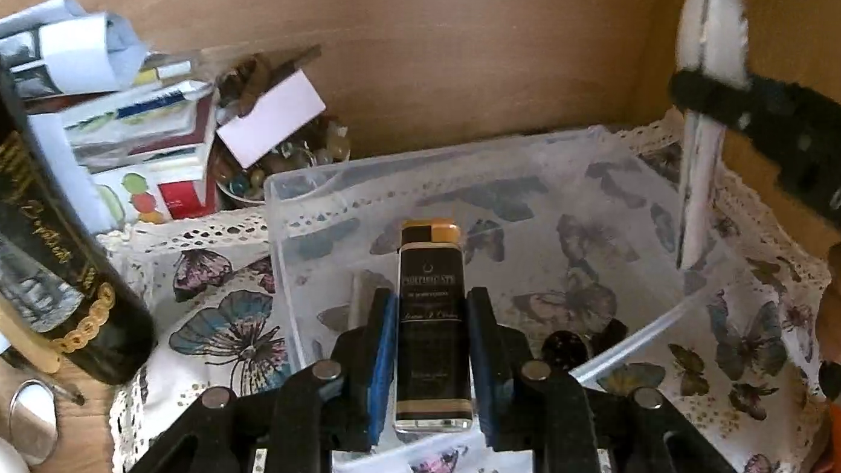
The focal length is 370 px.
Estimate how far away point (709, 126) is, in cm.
12.6
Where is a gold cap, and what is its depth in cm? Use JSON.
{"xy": [443, 231], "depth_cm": 13.7}
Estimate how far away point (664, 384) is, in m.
0.19
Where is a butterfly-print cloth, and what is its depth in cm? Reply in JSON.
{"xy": [222, 336], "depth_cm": 18.2}
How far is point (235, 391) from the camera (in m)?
0.16
